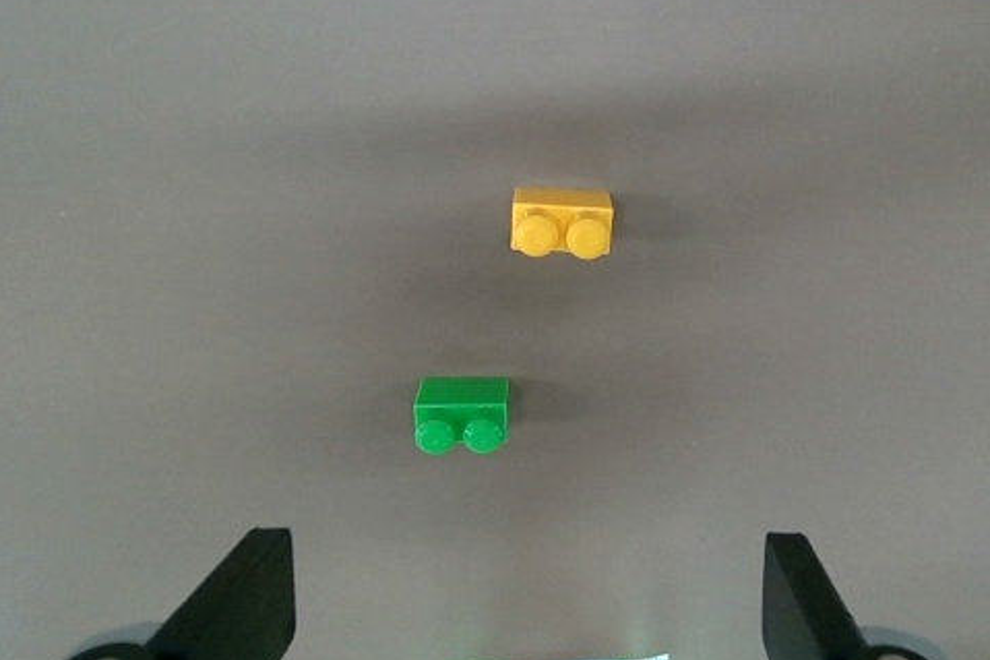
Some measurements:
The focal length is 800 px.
The green two-stud brick located at (463, 414) width? No need to be exact. Use a full sentence.
=> To grasp the green two-stud brick located at (463, 414), the gripper must open about 6 cm.
How distant is the yellow block located at (563, 222) from the green two-stud brick located at (463, 414)? No need to be exact. Use a full sentence.
=> Measured point to point, the green two-stud brick located at (463, 414) and the yellow block located at (563, 222) are 15 cm apart.
Next: overall length of the yellow block located at (563, 222). No need to be exact. Use a full sentence.
=> Taking its longest dimension, the yellow block located at (563, 222) measures about 6 cm.
Along the viewing direction, how far away is the yellow block located at (563, 222)? No need to be exact. Use a full sentence.
=> By my estimate, the yellow block located at (563, 222) is 50 cm from the camera.
